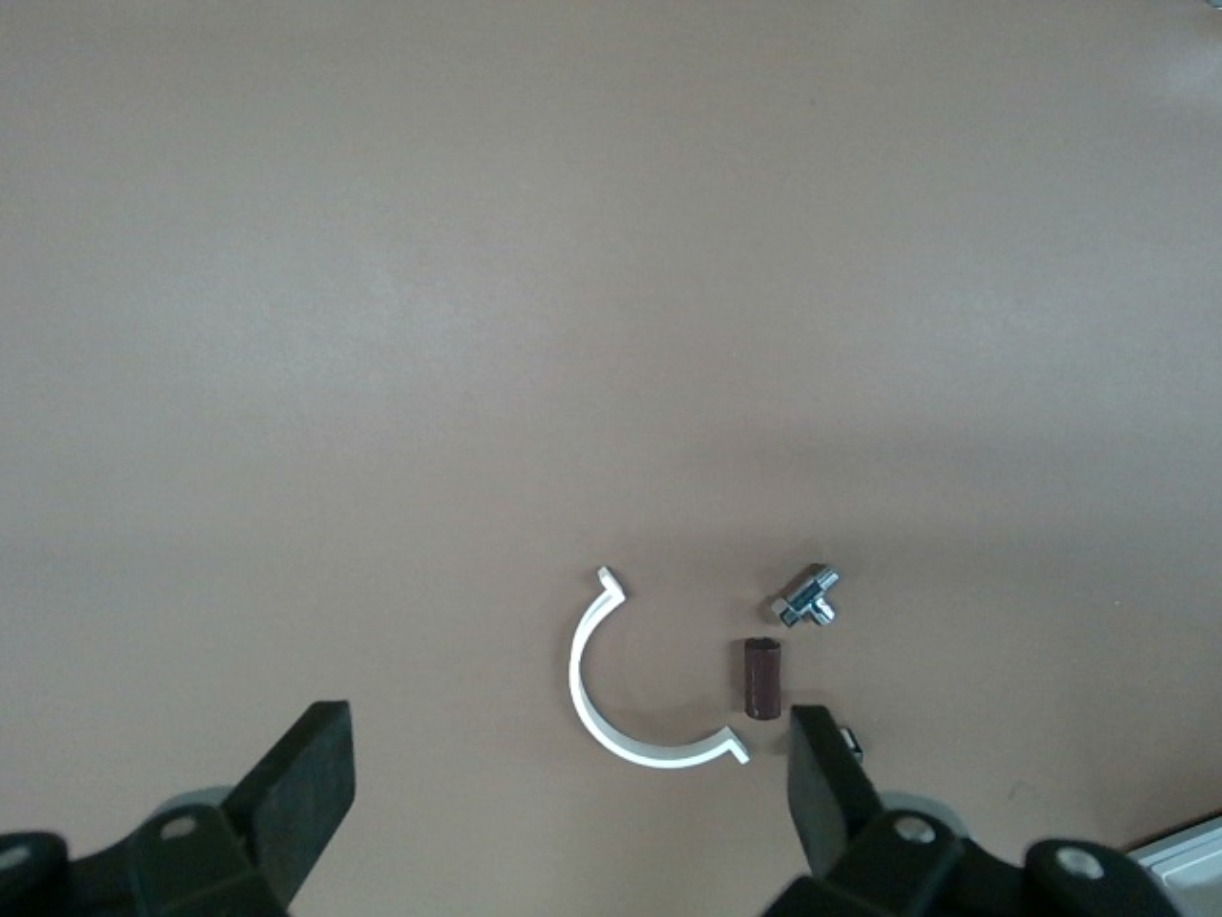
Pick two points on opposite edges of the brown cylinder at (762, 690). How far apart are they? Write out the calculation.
Actual span ~ 6.6 cm
Edges: (762, 639), (762, 719)
Span in pixels = 719 - 639 = 80 px
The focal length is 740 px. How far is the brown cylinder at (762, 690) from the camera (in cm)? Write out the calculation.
Depth = focal length * actual span / span in pixels = 740 * 6.6 / 80 = 61.0 cm
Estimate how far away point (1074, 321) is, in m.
0.59
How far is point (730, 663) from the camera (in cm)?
62.3
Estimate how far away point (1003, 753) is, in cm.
63.8
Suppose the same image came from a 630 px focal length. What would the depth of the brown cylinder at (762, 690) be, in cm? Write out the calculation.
Depth = focal length * actual span / span in pixels = 630 * 6.6 / 80 = 52.0 cm
